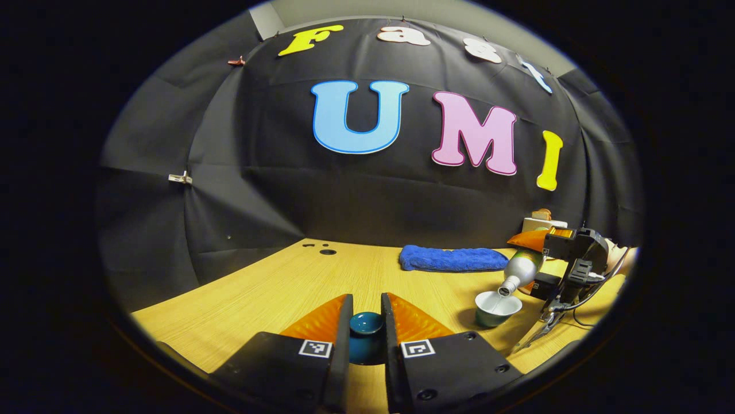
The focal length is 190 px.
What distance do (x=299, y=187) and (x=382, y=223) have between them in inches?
13.02

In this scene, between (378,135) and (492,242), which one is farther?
(492,242)

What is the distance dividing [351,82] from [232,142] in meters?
0.508

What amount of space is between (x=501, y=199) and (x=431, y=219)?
30.5 centimetres

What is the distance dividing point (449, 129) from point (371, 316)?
0.635 m

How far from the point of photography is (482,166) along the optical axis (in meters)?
0.543

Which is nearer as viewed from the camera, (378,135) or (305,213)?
(378,135)

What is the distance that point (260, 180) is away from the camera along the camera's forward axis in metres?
0.607

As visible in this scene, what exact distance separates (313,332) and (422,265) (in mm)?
436

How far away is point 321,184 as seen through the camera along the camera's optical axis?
613 mm

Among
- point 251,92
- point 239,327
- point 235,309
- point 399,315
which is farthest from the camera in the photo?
point 251,92

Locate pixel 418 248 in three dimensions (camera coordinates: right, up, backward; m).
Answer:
(0.175, -0.138, -0.600)

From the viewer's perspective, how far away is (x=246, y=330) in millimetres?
151

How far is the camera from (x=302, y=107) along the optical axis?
52.1 cm

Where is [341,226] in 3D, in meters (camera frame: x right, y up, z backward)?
(-0.091, -0.057, -0.661)

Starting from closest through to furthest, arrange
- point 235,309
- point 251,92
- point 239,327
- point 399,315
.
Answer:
point 399,315 < point 239,327 < point 235,309 < point 251,92

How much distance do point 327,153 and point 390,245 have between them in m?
0.436

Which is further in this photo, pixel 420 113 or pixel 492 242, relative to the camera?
pixel 492 242

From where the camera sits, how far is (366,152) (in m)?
0.563

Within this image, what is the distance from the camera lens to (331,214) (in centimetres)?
64.8

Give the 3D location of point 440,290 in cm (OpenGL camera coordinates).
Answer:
(15.7, -18.8, -33.9)

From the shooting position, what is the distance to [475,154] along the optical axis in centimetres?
53.2

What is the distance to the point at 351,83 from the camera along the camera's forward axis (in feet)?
1.609
